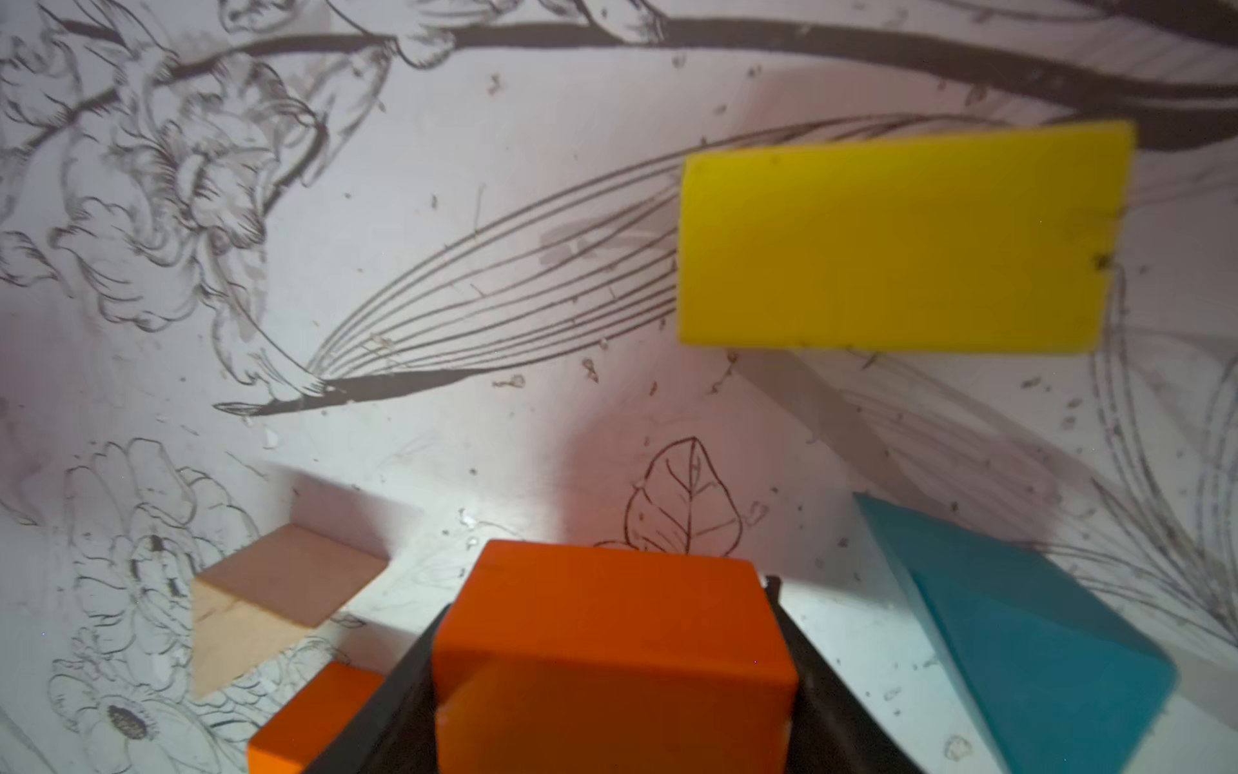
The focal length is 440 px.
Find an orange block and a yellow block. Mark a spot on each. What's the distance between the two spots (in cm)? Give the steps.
Orange block: at (612, 662), depth ≈ 7.0 cm
Yellow block: at (922, 243), depth ≈ 6.5 cm
Offset in the image plane ≈ 7.7 cm
Depth offset = 7.0 − 6.5 = 0.5 cm
Straight-line distance = √(offset in the image plane² + depth offset²) = √(7.7² + 0.5²) = 7.7 cm
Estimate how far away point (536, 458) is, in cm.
12.0
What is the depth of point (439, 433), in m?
0.126
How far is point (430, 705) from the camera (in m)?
0.076
